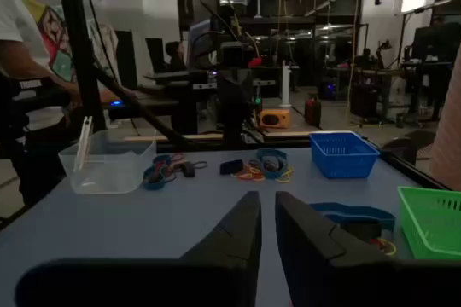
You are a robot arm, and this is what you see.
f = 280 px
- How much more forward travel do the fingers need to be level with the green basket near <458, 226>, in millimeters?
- About 233 mm along the axis.
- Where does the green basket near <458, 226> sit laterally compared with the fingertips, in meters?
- About 0.292 m right, I think.
